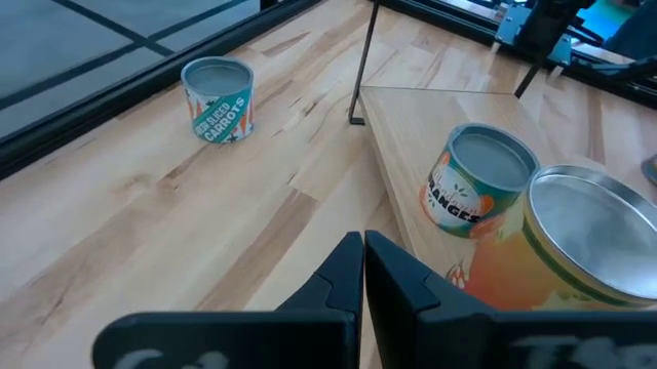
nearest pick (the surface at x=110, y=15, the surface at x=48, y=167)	surface at x=48, y=167
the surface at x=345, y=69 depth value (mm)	458
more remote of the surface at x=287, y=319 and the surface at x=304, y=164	surface at x=304, y=164
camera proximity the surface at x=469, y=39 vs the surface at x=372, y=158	surface at x=372, y=158
